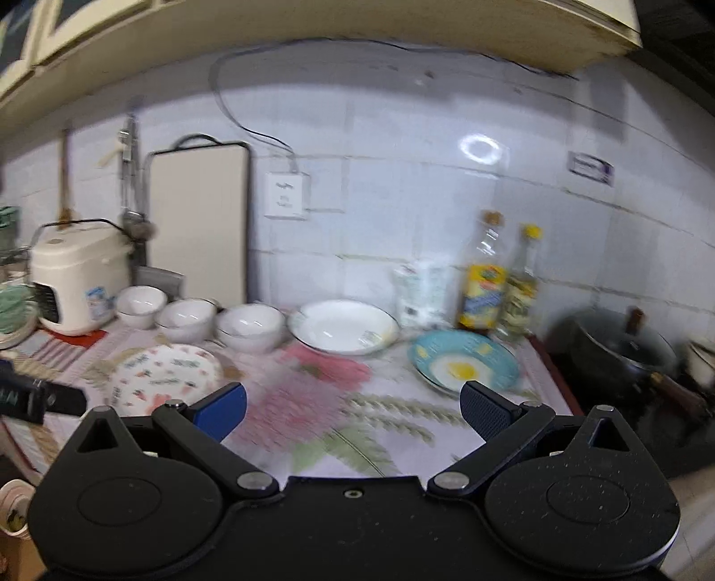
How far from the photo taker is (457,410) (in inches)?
18.18

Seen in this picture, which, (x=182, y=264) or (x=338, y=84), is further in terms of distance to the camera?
(x=182, y=264)

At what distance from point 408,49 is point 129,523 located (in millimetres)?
692

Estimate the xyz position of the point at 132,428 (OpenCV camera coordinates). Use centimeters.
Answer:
(-6.3, 3.4, 7.6)

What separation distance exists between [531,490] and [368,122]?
62.8 cm

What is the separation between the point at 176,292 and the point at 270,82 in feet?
1.607

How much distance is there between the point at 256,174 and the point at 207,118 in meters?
0.175

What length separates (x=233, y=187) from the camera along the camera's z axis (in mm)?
602

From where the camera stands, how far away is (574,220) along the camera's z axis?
56.8 centimetres

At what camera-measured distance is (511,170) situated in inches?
21.68

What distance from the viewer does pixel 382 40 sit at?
46.9 centimetres

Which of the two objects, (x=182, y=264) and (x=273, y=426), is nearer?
(x=273, y=426)

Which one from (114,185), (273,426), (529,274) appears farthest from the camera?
(114,185)

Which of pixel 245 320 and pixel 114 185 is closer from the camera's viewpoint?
pixel 245 320

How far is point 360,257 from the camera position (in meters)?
0.668

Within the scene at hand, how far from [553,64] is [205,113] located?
695mm

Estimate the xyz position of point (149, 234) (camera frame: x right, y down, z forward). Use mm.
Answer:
(-467, -173, 647)

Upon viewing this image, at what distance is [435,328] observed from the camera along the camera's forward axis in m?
0.665

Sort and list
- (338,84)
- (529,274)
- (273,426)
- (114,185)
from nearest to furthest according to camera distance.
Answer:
1. (273,426)
2. (338,84)
3. (529,274)
4. (114,185)

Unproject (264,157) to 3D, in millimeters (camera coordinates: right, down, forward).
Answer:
(-175, -302, 596)

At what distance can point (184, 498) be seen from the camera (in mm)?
47

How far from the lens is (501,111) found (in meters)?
0.502

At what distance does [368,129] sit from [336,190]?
0.134 meters
